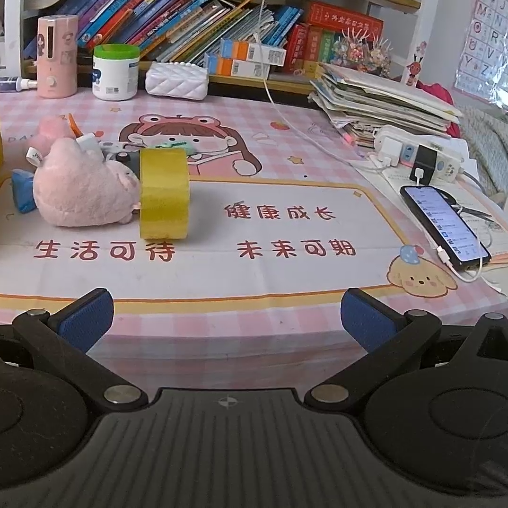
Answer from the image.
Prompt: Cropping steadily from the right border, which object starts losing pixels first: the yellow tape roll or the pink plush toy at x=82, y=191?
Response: The yellow tape roll.

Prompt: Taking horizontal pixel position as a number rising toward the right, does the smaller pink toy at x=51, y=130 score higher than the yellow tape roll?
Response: No.

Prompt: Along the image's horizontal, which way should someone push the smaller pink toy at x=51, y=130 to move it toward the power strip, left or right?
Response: Right.

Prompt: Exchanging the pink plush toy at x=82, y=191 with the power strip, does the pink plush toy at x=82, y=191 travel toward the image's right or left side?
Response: Right.

